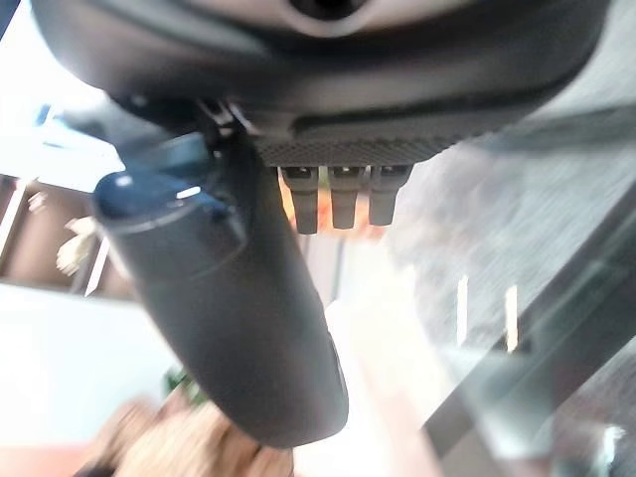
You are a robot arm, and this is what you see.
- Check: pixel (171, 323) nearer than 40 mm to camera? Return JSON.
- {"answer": false}
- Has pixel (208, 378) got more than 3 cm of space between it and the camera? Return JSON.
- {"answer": true}
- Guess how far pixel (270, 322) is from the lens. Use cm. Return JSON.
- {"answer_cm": 6.9}
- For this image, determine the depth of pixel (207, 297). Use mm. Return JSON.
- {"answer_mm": 60}
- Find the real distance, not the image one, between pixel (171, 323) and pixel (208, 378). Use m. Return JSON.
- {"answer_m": 0.019}
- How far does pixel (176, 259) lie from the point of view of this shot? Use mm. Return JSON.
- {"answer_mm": 55}
